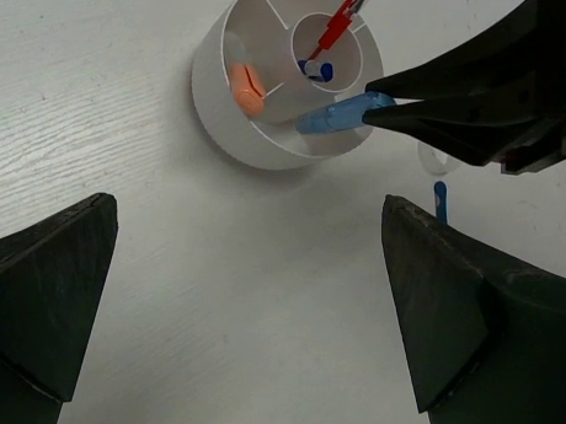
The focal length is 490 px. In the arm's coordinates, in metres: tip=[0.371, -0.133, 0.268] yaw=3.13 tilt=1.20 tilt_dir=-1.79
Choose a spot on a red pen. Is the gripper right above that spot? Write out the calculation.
Red pen: pixel (351, 6)
Spot straight below the gripper: (103, 252)
Error right in the image ≈ 0.133 m
Error up in the image ≈ 0.169 m
Image right, in the arm's axes = (cos(yaw), sin(yaw)) = (cos(3.13), sin(3.13)) = (-1.000, 0.012)
Image up, in the arm's axes = (-sin(yaw), cos(yaw)) = (-0.012, -1.000)
Move = error right * image right + error up * image up = 0.133 * (-1.000, 0.012) + 0.169 * (-0.012, -1.000) = (-0.135, -0.167) m
New position = tip + move = (0.371, -0.133) + (-0.135, -0.167) = (0.236, -0.300) m
Length of the move = sqrt((-0.135)^2 + (-0.167)^2) = 0.215 m
Lined up (within 0.02 m)? 0.215 >= 0.02, so no
